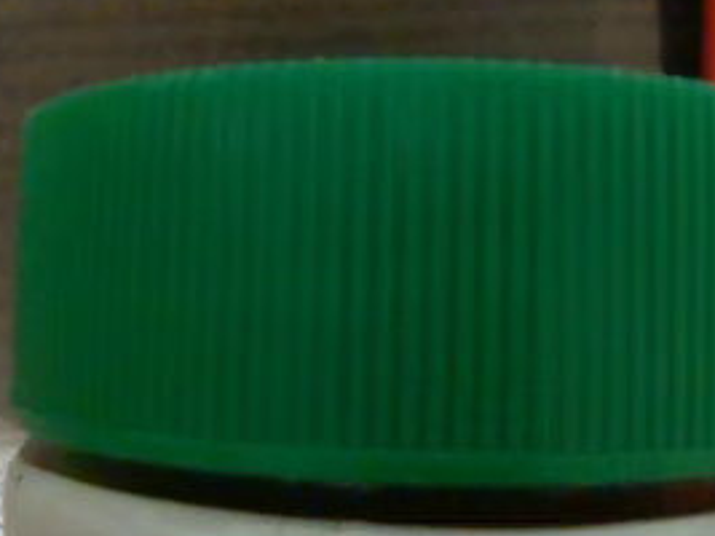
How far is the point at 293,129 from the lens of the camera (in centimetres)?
5.6

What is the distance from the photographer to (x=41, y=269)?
6.7 cm

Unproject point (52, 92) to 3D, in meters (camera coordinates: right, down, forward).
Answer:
(-0.035, -0.020, 0.102)

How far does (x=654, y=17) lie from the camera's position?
106mm

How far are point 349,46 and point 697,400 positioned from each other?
6.3 cm

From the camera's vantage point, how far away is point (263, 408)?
5.5cm

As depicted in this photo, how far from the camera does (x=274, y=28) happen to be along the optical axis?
0.335 feet

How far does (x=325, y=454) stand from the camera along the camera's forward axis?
0.054m

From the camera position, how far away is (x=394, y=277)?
5.4 centimetres

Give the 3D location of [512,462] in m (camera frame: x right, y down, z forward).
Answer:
(0.010, 0.012, 0.053)

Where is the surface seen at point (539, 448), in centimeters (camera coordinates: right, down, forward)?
(1.1, 1.1, 5.4)

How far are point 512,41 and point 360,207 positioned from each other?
5.9 centimetres

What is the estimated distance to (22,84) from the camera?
101 mm

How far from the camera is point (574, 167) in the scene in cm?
5.5

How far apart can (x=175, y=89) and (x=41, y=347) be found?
0.88 inches

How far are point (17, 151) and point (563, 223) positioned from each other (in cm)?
7.2

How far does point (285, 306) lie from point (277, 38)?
0.056 metres
